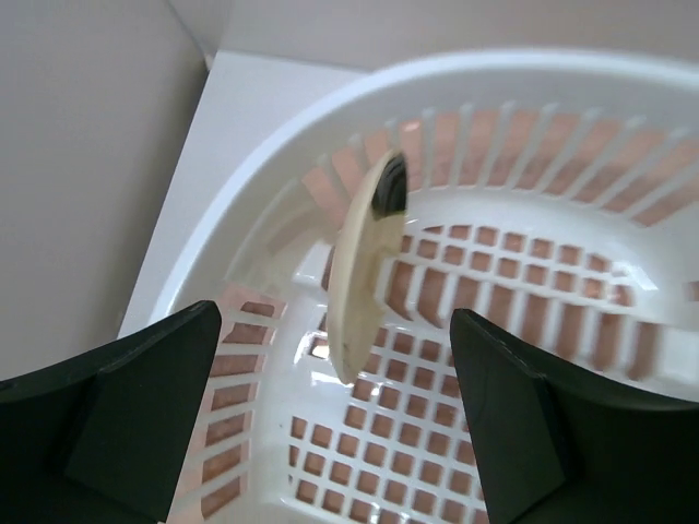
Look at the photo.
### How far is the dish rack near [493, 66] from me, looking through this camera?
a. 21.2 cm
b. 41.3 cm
a

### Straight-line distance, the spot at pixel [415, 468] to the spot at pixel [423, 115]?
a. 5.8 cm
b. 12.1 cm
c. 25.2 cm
c

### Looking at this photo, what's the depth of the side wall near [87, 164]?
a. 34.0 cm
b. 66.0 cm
a

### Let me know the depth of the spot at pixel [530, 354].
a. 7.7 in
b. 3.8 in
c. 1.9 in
b

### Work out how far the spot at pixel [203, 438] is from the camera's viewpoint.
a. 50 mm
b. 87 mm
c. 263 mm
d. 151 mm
c

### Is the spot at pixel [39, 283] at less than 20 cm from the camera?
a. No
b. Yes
a

